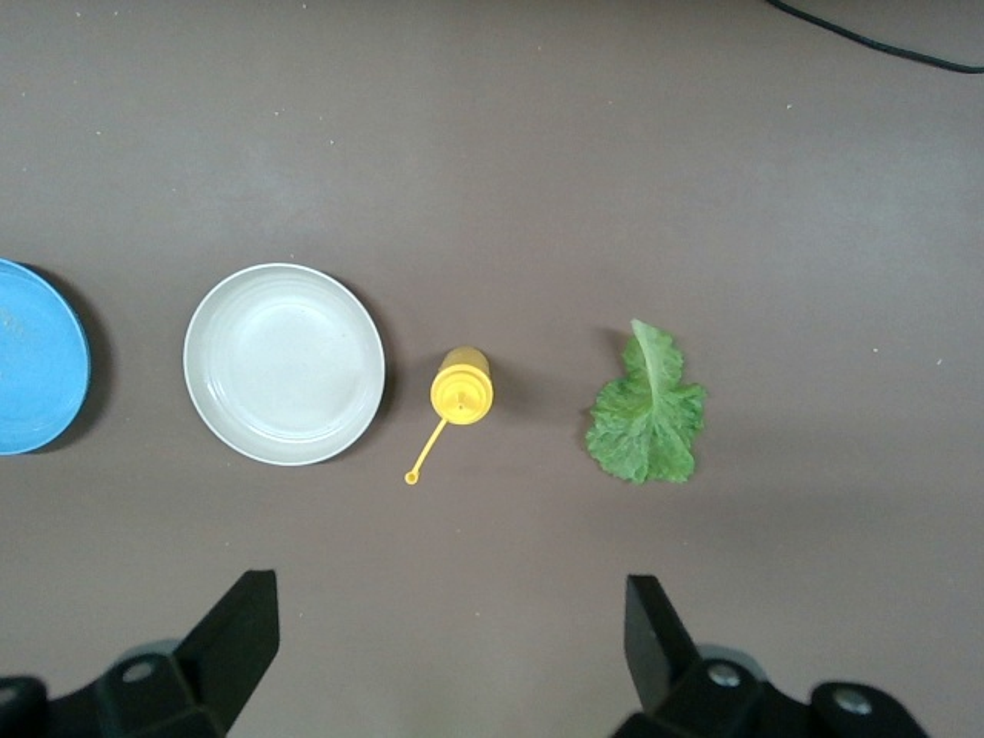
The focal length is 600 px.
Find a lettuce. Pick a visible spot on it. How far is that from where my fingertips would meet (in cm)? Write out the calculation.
Where the fingertips would meet: at (456, 588), depth ≈ 16.4 cm
Lettuce: at (648, 417), depth ≈ 57.7 cm
Forward = object depth − fingertip depth = 57.7 − 16.4 = 41.3 cm
Right of the fingertips ≈ 15.8 cm
Down from the fingertips ≈ -1.5 cm
Total distance = √(forward² + right² + down²) = √(41.3² + 15.8² + (-1.5)²) = 44.2 cm
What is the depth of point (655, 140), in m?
0.560
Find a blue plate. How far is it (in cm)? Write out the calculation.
Location: (31, 375)
Edge pixels: (46, 280), (46, 445)
Apparent size = 445 − 280 = 165 px
True size ≈ 16.5 cm
Depth = focal length × true size / apparent size = 600 × 16.5 / 165 = 60.0 cm
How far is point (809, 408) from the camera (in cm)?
59.4
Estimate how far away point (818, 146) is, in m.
0.557
